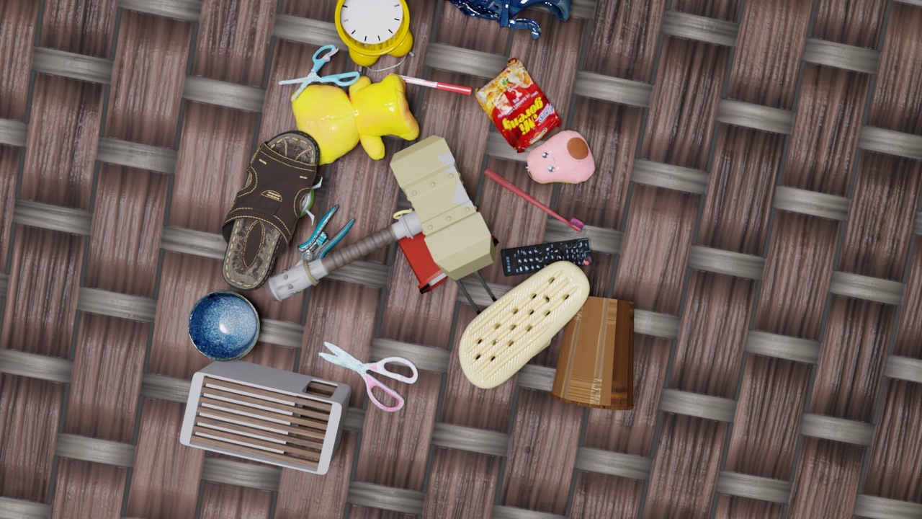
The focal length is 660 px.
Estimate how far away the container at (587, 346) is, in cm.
106.8
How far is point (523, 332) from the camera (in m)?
1.039
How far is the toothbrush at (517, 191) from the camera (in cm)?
110.1
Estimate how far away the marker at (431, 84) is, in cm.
108.7
